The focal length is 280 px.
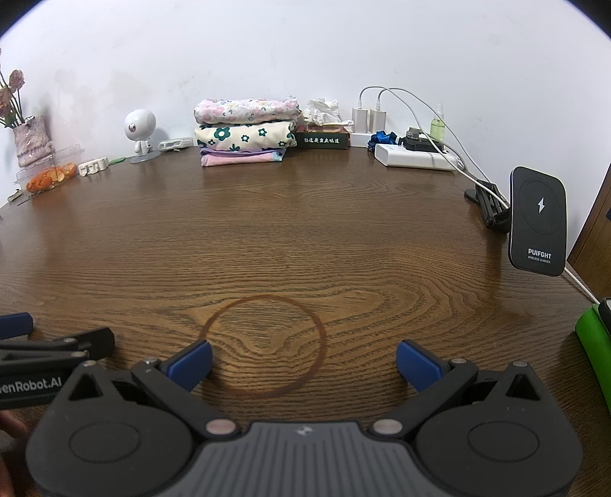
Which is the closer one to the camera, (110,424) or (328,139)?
(110,424)

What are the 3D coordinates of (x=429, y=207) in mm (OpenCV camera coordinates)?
(150, -84, 314)

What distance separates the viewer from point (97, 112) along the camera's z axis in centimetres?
55.0

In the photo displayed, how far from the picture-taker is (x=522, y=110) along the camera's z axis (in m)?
0.485

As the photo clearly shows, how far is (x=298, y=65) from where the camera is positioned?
512mm

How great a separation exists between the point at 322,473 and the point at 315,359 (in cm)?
11.4

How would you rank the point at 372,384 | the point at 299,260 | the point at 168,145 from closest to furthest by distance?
1. the point at 372,384
2. the point at 299,260
3. the point at 168,145

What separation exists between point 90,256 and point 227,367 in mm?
218

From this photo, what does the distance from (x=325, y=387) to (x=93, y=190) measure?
0.557m

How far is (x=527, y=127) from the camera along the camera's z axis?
508mm

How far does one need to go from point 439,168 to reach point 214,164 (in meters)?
0.400

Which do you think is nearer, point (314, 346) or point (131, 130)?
point (314, 346)

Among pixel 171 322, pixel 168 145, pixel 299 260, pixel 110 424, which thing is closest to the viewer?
pixel 110 424

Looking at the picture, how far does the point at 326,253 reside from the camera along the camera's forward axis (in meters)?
0.233

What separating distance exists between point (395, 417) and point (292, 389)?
0.089 meters

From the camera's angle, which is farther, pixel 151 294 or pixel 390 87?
pixel 390 87

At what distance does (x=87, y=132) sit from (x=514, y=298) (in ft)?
3.374

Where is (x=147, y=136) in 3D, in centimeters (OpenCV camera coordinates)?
(-37.9, -33.3, 53.9)

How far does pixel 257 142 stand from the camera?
0.435 m

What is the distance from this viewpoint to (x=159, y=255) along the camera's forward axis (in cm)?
23.4

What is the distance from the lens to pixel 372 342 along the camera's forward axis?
0.162 m

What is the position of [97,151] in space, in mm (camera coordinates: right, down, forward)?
(-630, -378, 622)

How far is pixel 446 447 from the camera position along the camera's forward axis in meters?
0.043
